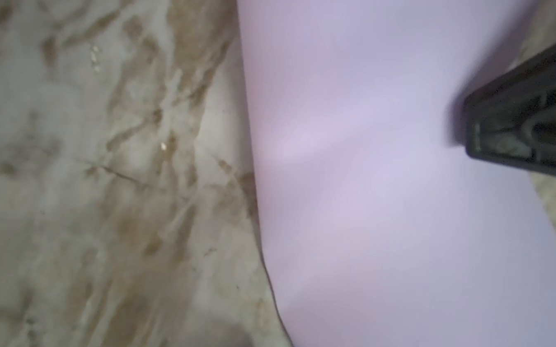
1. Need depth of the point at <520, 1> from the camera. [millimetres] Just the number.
103
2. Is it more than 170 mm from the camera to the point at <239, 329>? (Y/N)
N
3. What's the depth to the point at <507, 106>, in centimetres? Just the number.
8.6
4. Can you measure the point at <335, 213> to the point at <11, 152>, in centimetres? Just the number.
9.7
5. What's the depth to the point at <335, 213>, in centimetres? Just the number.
9.2
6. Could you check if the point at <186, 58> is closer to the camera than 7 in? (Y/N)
Y
